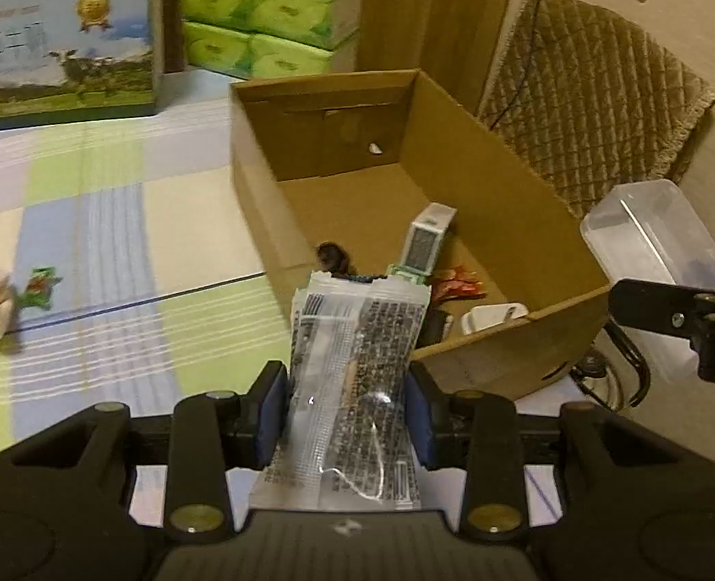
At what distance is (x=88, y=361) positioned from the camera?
38.4 centimetres

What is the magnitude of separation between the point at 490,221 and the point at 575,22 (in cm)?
54.1

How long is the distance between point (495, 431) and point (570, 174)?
0.86 metres

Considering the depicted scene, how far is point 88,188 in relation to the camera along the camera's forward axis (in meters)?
0.52

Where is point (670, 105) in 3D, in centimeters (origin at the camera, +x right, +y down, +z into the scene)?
(47.9, -27.1, 63.4)

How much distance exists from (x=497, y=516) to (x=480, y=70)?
1129 mm

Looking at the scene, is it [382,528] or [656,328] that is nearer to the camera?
[382,528]

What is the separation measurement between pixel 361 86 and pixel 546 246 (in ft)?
0.84

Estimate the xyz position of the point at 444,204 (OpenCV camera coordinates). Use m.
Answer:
(0.097, -0.094, 0.557)

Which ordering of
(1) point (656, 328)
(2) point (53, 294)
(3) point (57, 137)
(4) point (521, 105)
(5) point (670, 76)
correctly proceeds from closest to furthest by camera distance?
1. (1) point (656, 328)
2. (2) point (53, 294)
3. (3) point (57, 137)
4. (5) point (670, 76)
5. (4) point (521, 105)

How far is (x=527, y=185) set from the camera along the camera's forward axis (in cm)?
42.6

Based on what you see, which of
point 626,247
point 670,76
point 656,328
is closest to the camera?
point 656,328

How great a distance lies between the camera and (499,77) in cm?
92.9

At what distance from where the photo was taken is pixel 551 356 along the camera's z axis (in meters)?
0.37

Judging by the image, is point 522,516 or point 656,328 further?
point 656,328

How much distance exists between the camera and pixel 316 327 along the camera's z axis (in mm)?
158

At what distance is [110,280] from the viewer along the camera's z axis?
0.45 metres

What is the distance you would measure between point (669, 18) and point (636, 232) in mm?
718

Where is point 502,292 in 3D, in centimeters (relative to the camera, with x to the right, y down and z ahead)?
(14.5, 0.4, 49.8)

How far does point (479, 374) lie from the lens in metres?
0.33

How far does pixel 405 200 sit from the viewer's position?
0.58m

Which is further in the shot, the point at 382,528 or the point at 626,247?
the point at 626,247

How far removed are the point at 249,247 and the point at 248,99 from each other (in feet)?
0.48
